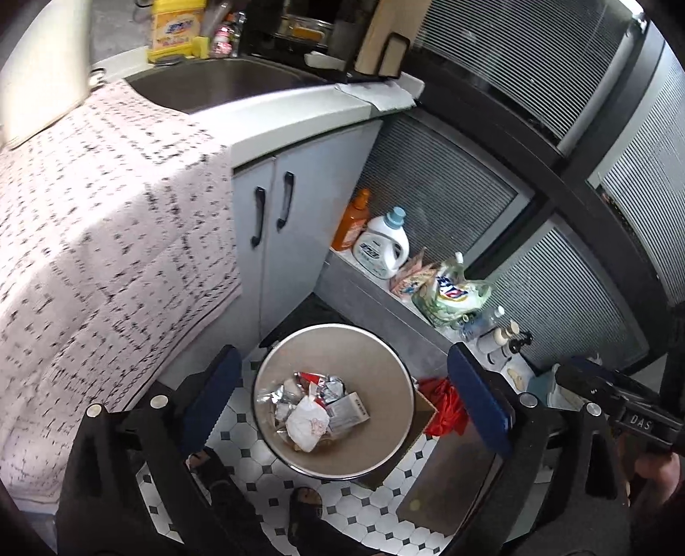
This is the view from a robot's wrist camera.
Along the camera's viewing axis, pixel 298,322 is 1.06 meters out.
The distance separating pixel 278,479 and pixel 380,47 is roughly 1.28 meters.
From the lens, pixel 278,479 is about 0.75 meters away.
